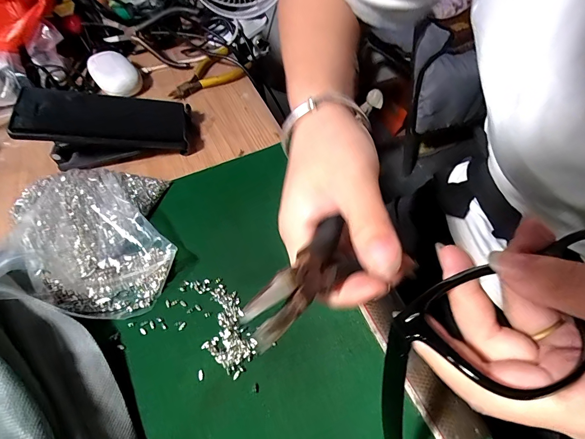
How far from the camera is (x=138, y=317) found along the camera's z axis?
11.17 inches

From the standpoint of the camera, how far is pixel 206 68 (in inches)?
19.48

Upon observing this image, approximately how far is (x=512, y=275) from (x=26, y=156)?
491 millimetres

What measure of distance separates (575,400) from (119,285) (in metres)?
0.306

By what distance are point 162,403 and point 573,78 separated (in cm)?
32.0

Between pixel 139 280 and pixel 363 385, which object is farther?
pixel 139 280

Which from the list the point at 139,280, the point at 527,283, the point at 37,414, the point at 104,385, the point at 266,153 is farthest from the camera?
the point at 266,153

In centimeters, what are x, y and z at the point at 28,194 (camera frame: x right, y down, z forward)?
(-24.9, -2.3, 32.4)

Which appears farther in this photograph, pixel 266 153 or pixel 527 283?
pixel 266 153

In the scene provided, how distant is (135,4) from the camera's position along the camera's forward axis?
579mm

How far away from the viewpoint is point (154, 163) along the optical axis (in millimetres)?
395

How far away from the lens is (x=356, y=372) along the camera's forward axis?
0.249 metres

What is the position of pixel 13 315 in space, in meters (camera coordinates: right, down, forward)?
(-0.206, 0.071, 0.255)

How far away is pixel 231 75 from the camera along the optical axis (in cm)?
47.6

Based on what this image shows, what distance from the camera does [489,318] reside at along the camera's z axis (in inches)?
5.72

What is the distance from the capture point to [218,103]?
45.3 cm

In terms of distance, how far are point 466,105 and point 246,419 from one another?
3.940ft

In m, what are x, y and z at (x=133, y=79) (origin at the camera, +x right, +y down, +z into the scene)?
(-0.216, -0.190, 0.466)

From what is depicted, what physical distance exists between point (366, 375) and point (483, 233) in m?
0.176

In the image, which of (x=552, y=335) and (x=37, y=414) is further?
(x=37, y=414)

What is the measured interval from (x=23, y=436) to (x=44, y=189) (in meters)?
0.220

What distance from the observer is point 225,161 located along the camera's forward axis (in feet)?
1.261

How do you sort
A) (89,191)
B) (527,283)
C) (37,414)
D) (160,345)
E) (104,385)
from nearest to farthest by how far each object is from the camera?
1. (527,283)
2. (37,414)
3. (104,385)
4. (160,345)
5. (89,191)
